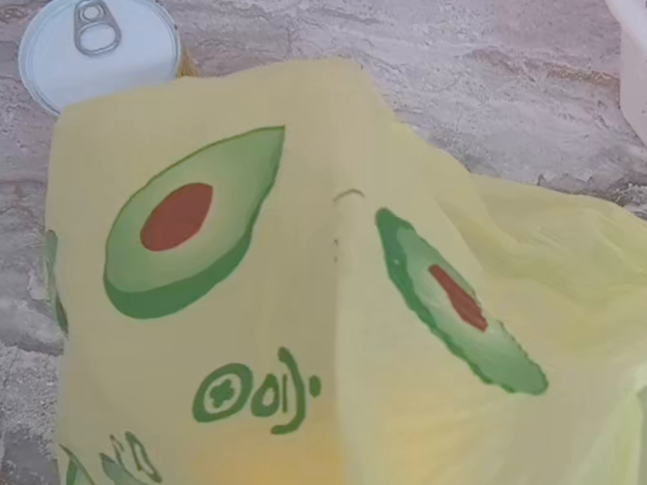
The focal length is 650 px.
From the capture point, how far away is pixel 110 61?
0.36 metres

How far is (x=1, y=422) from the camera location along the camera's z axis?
36.6 cm

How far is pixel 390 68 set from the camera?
418mm

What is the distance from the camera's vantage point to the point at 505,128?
39.5 cm

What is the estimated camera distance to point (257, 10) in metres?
0.44

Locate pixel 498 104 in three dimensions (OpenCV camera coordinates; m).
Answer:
(0.110, -0.080, 0.402)

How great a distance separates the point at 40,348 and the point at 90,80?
0.13m

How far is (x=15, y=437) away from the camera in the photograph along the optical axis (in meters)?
0.36

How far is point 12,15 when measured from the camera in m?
0.46

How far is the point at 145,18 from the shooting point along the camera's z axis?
0.37 m

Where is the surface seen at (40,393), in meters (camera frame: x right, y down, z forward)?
(-0.138, 0.075, 0.369)

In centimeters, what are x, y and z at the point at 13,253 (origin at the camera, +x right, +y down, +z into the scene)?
(-15.9, 0.9, 40.1)

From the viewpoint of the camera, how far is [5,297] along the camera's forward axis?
39.2 cm
